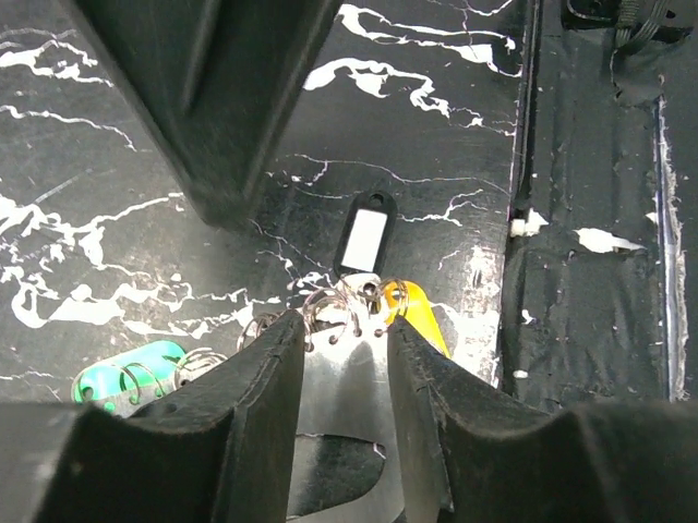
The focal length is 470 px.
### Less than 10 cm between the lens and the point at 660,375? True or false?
False

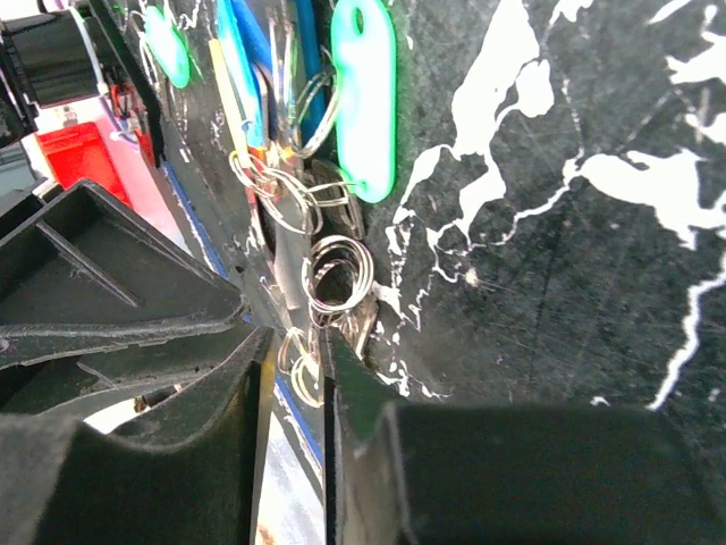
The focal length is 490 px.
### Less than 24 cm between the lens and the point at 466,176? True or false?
True

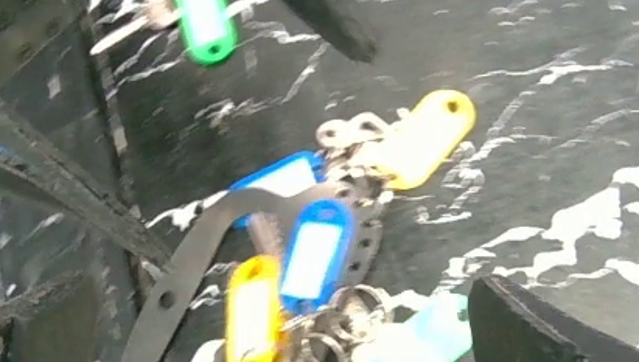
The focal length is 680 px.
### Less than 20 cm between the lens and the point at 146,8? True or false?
False

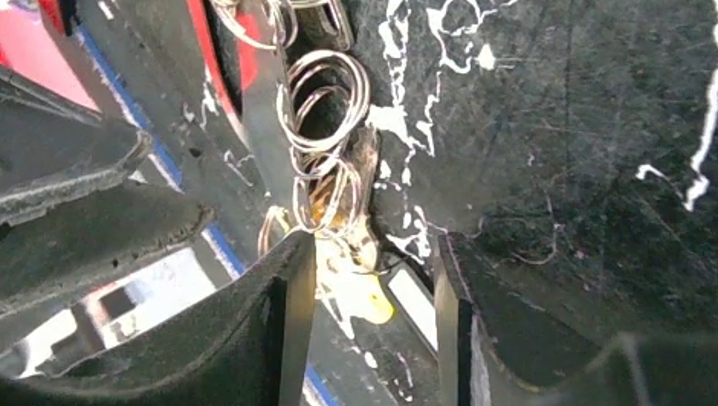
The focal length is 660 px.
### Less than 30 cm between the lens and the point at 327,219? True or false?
True

